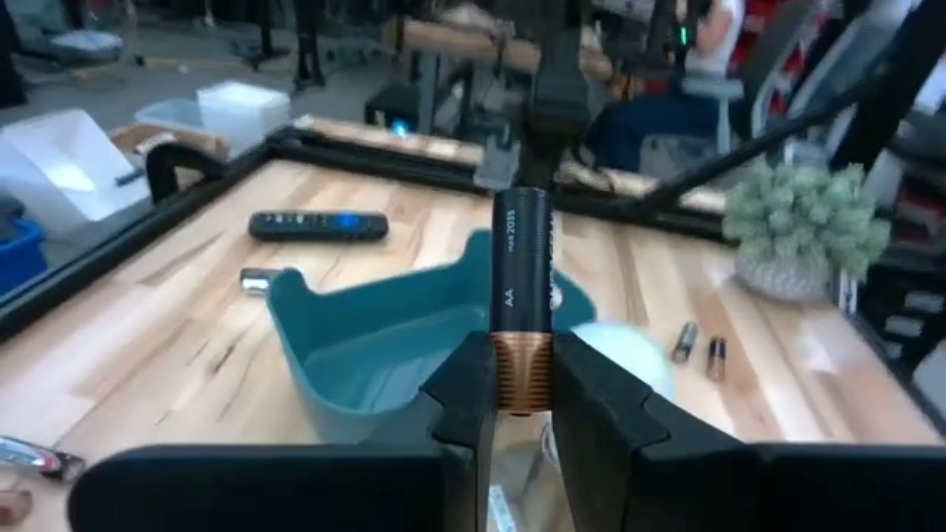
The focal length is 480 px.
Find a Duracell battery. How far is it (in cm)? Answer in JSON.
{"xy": [521, 297], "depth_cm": 9.9}
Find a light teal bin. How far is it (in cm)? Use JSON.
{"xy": [370, 334], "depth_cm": 38.8}
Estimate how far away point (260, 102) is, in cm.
239.4
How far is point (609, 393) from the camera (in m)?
0.073
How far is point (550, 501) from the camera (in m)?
0.239
